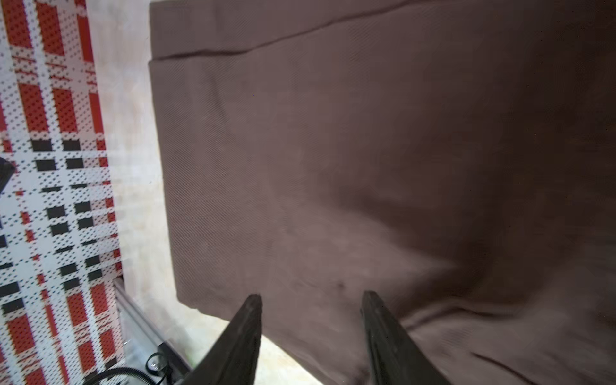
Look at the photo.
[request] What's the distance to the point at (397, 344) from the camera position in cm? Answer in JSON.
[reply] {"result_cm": 6.8}
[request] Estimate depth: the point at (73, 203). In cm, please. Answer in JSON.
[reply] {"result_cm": 41.6}
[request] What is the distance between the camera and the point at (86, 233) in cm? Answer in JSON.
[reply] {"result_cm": 45.1}
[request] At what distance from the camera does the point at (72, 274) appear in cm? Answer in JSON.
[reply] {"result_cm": 44.9}
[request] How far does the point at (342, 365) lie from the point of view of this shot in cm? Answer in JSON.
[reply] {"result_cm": 16.1}
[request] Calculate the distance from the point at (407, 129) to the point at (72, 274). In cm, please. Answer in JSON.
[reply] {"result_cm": 67.2}
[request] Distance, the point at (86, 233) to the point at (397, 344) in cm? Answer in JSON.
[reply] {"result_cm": 62.7}
